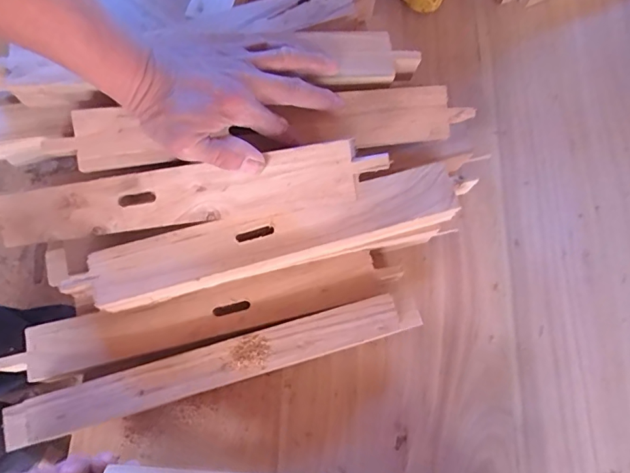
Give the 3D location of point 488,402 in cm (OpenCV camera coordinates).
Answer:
(17.7, 16.9, 46.8)

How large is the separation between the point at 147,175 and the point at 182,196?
37 mm

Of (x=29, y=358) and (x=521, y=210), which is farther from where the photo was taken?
(x=521, y=210)

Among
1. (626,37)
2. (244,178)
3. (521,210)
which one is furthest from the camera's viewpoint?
(626,37)

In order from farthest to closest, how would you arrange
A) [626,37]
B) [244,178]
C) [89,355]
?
[626,37], [89,355], [244,178]

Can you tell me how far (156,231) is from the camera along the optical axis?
1.397ft

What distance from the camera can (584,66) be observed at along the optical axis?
607 millimetres

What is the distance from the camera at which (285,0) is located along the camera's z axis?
0.503 meters

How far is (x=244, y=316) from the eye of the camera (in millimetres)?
453

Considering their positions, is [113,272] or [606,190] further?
[606,190]

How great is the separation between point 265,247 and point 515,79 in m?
0.417

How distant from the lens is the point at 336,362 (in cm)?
47.4

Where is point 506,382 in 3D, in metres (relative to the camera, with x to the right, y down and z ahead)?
(0.198, 0.151, 0.474)

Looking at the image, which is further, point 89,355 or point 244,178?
point 89,355

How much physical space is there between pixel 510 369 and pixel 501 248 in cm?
13.4

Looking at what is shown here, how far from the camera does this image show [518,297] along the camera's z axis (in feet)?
1.658

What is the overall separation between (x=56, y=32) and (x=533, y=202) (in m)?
0.504

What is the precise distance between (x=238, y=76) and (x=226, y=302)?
0.214 meters

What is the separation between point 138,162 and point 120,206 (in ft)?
0.152

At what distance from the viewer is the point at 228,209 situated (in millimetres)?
402

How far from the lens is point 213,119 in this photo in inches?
14.29

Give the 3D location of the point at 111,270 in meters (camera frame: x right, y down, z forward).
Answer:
(-0.182, 0.031, 0.411)

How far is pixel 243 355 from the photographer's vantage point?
16.65 inches
